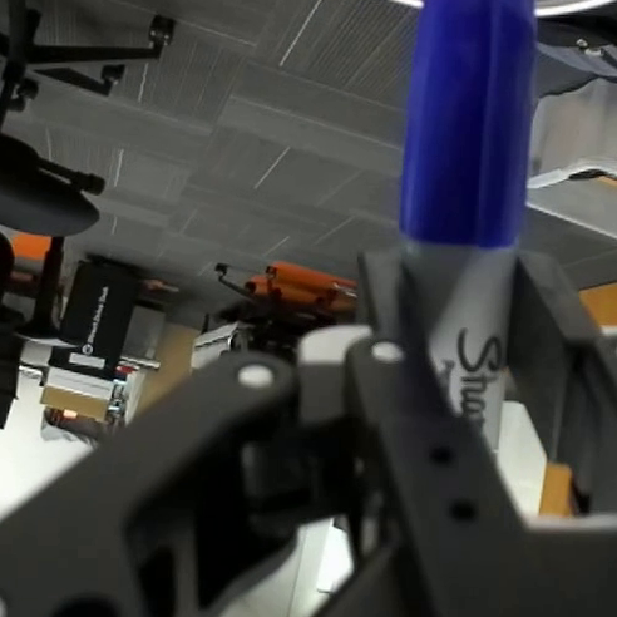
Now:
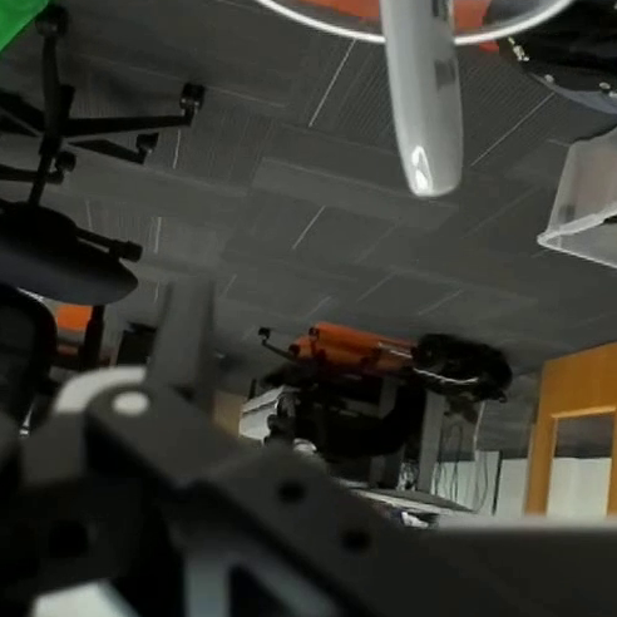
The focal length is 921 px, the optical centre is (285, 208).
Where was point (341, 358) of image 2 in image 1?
[296, 296]
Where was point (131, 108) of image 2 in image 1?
[98, 38]
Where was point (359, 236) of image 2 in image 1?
[322, 178]
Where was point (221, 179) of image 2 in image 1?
[186, 115]
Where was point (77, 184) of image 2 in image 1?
[38, 113]
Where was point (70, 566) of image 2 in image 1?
on the gripper
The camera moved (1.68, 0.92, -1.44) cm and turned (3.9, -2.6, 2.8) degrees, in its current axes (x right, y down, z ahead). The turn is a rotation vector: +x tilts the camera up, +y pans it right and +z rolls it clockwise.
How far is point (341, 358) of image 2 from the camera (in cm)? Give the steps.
Same point in image 1: (296, 296)
Lens distortion: small
Without the rotation = (296, 296) rotated by (-3.9, 2.6, -2.8) degrees = (344, 358)
Disparity in x = 344 - 341 = 3 px, too small to triangulate
Estimated depth ≈ 520.8 cm
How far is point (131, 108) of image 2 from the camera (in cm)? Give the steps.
Same point in image 1: (98, 38)
Lens distortion: small
Without the rotation = (98, 38) rotated by (-3.9, 2.6, -2.8) degrees = (136, 111)
Disparity in x = 136 - 131 = 5 px, too small to triangulate
Estimated depth ≈ 258.7 cm
